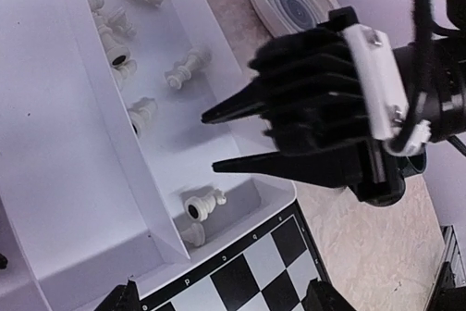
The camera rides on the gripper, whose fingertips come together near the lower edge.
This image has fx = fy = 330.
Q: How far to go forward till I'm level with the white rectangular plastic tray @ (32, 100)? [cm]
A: Looks like 10.8 centimetres.
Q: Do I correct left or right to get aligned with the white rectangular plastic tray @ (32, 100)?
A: My answer: left.
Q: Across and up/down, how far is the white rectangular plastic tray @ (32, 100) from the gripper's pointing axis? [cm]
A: Move the gripper 11.4 centimetres to the left and 2.9 centimetres up.
